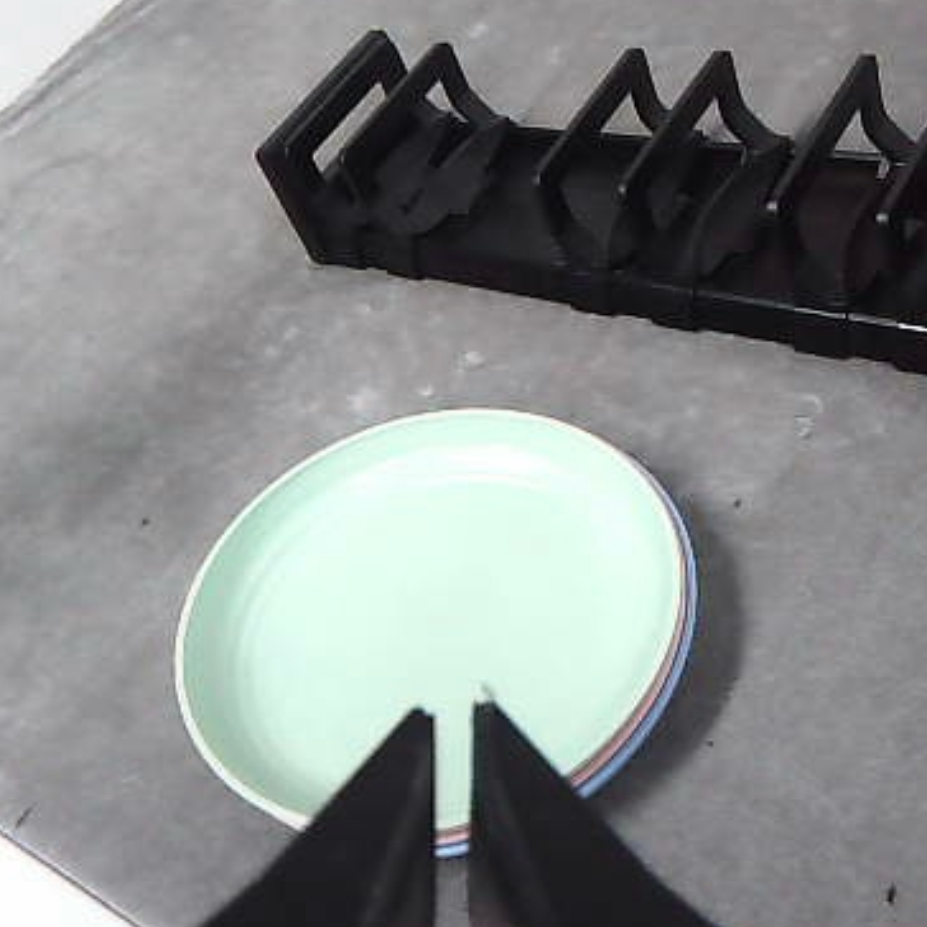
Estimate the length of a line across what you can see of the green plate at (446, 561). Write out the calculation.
Actual span: about 20.5 cm
Edge pixels: (195, 739), (676, 516)
Apparent span = sqrt((676 - 195)^2 + (739 - 516)^2) = 530 px
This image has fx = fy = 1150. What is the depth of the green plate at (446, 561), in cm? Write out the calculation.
Distance = focal length * actual span / apparent span = 1150 * 20.5 / 530 = 44.5 cm
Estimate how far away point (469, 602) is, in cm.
47.2
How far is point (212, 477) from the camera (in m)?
0.593
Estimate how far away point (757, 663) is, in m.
0.422
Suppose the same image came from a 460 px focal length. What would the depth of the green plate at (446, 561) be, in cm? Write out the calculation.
Distance = focal length * actual span / apparent span = 460 * 20.5 / 530 = 17.8 cm
